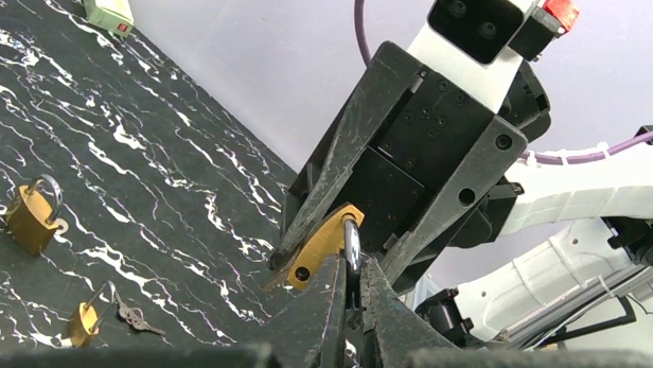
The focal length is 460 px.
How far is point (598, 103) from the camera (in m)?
0.71
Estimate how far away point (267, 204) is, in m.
0.69
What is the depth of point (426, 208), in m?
0.22
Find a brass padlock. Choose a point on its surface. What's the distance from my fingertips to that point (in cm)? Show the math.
Where the fingertips would meet: at (352, 268), depth ≈ 14.9 cm
Brass padlock: at (32, 214), depth ≈ 37.9 cm
Forward = object depth - fingertip depth = 37.9 - 14.9 = 23.0 cm
Right of the fingertips ≈ -27.1 cm
Down from the fingertips ≈ -1.7 cm
Total distance = sqrt(forward^2 + right^2 + down^2) = sqrt(23.0^2 + (-27.1)^2 + (-1.7)^2) = 35.6 cm
